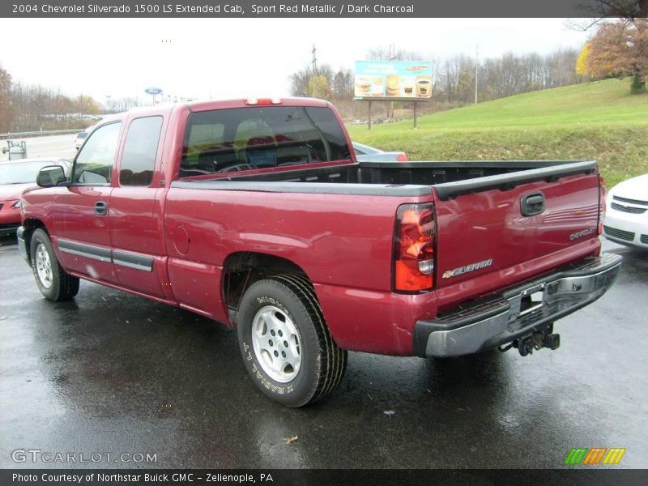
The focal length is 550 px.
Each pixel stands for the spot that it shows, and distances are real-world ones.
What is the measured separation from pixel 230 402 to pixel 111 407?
31.4 inches

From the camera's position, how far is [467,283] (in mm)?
2971

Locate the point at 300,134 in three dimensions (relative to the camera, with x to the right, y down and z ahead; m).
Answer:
(-0.21, -0.97, 4.91)

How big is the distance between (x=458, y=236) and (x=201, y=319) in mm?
3323

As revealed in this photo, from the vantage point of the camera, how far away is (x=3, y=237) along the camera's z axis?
10977 mm

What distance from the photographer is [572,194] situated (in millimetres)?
3545

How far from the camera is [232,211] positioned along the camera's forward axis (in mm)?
3543

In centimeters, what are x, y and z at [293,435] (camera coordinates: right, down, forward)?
(-18, 113, 324)

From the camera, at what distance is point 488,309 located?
2.93 meters

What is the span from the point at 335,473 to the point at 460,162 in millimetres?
2931

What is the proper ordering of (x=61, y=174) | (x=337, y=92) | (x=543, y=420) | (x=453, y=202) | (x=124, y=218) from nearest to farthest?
(x=453, y=202), (x=543, y=420), (x=124, y=218), (x=61, y=174), (x=337, y=92)

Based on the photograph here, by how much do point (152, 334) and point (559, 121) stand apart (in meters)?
25.3

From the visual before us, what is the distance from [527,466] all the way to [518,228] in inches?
50.7

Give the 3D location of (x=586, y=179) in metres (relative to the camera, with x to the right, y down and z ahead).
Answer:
(1.75, -0.42, 3.67)

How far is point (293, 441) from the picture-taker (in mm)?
3168

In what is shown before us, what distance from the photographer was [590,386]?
146 inches

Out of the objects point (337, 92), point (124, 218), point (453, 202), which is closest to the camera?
point (453, 202)

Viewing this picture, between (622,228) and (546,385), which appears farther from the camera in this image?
(622,228)

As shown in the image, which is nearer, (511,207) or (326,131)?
(511,207)

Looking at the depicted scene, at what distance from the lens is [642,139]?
14984 mm

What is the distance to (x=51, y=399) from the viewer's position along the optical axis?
3.84 metres

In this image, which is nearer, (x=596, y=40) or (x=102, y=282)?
(x=102, y=282)

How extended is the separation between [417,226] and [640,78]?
57.5m
